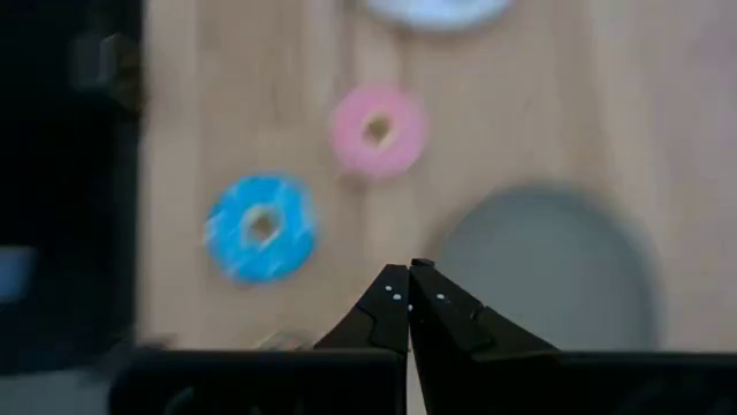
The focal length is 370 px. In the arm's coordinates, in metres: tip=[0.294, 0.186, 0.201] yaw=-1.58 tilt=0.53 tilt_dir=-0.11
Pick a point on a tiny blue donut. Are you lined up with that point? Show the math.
Tiny blue donut: at (259, 226)
Where the gripper would land: (369, 272)
Offset right in the picture ~ -0.084 m
Offset up in the picture ~ 0.033 m
Picture right, in the arm's axes = (cos(yaw), sin(yaw)) = (cos(-1.58), sin(-1.58)) = (-0.009, -1.000)
Picture up, in the arm's axes = (-sin(yaw), cos(yaw)) = (1.000, -0.009)
Move = offset right * picture right + offset up * picture up = -0.084 * (-0.009, -1.000) + 0.033 * (1.000, -0.009) = (0.034, 0.084) m
New position = tip + move = (0.294, 0.186) + (0.034, 0.084) = (0.328, 0.270) m
Distance to move = sqrt(0.034**2 + 0.084**2) = 0.091 m
Lined up (within 0.02 m)? 0.091 >= 0.02, so no
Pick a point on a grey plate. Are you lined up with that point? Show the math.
Grey plate: at (538, 253)
Where the gripper would land: (369, 272)
Offset right in the picture ~ 0.147 m
Offset up in the picture ~ 0.016 m
Picture right, in the arm's axes = (cos(yaw), sin(yaw)) = (cos(-1.58), sin(-1.58)) = (-0.009, -1.000)
Picture up, in the arm's axes = (-sin(yaw), cos(yaw)) = (1.000, -0.009)
Move = offset right * picture right + offset up * picture up = 0.147 * (-0.009, -1.000) + 0.016 * (1.000, -0.009) = (0.015, -0.147) m
New position = tip + move = (0.294, 0.186) + (0.015, -0.147) = (0.309, 0.039) m
Distance to move = sqrt(0.015**2 + (-0.147)**2) = 0.148 m
Lined up (within 0.02 m)? 0.148 >= 0.02, so no
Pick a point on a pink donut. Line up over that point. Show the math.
Pink donut: at (380, 136)
Where the gripper would land: (369, 272)
Offset right in the picture ~ 0.007 m
Offset up in the picture ~ 0.107 m
Picture right, in the arm's axes = (cos(yaw), sin(yaw)) = (cos(-1.58), sin(-1.58)) = (-0.009, -1.000)
Picture up, in the arm's axes = (-sin(yaw), cos(yaw)) = (1.000, -0.009)
Move = offset right * picture right + offset up * picture up = 0.007 * (-0.009, -1.000) + 0.107 * (1.000, -0.009) = (0.107, -0.008) m
New position = tip + move = (0.294, 0.186) + (0.107, -0.008) = (0.401, 0.178) m
Distance to move = sqrt(0.107**2 + (-0.008)**2) = 0.107 m
Lined up before moving (within 0.02 m)? 0.107 >= 0.02, so no
